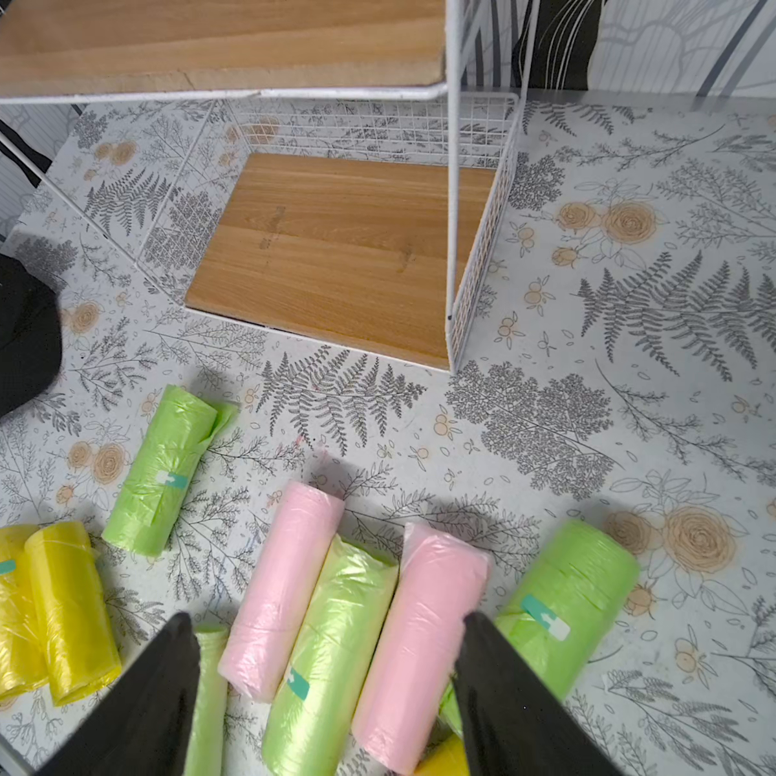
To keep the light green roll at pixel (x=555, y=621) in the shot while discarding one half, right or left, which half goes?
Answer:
Left.
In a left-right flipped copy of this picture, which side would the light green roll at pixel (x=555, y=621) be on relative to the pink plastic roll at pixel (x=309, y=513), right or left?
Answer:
Left.
